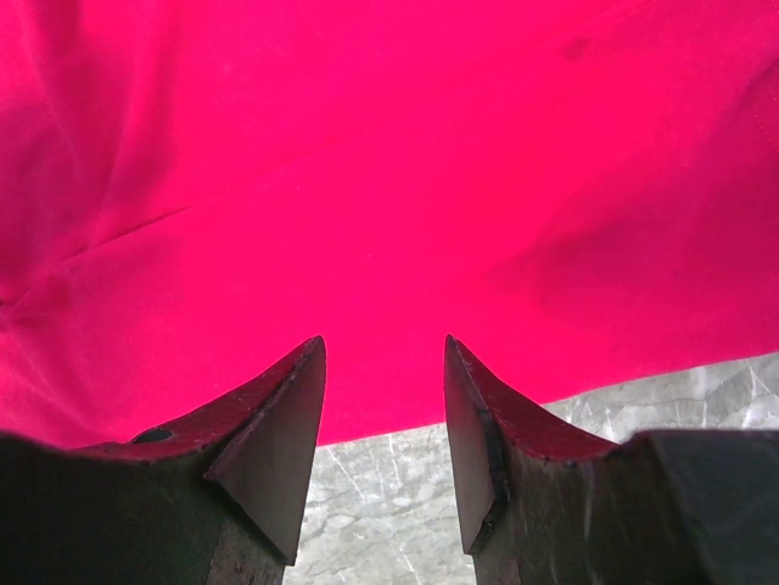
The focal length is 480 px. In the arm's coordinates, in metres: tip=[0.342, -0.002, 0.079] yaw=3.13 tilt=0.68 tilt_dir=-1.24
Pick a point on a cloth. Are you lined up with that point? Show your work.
Cloth: at (539, 182)
Where the gripper would land if it went straight down: (429, 297)
Error right in the image ~ 0.044 m
Error up in the image ~ 0.051 m
Image right, in the arm's axes = (cos(yaw), sin(yaw)) = (cos(3.13), sin(3.13)) = (-1.000, 0.012)
Image up, in the arm's axes = (-sin(yaw), cos(yaw)) = (-0.012, -1.000)
Move = error right * image right + error up * image up = 0.044 * (-1.000, 0.012) + 0.051 * (-0.012, -1.000) = (-0.045, -0.050) m
Goal = tip + move = (0.342, -0.002) + (-0.045, -0.050) = (0.297, -0.052) m
Distance to move = sqrt((-0.045)**2 + (-0.050)**2) = 0.067 m
Lined up (within 0.02 m)? 0.067 >= 0.02, so no
